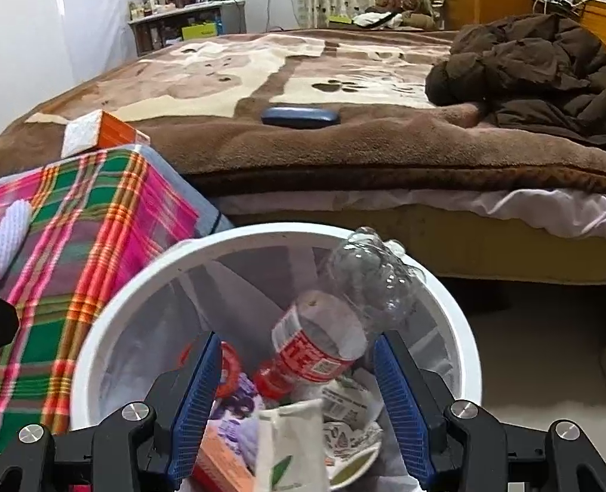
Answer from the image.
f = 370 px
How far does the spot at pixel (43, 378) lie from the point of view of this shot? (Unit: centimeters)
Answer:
Roughly 18.4 centimeters.
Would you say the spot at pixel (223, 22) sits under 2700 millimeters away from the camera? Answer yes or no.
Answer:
Yes.
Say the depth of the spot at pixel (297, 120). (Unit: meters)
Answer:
Roughly 0.632 meters.
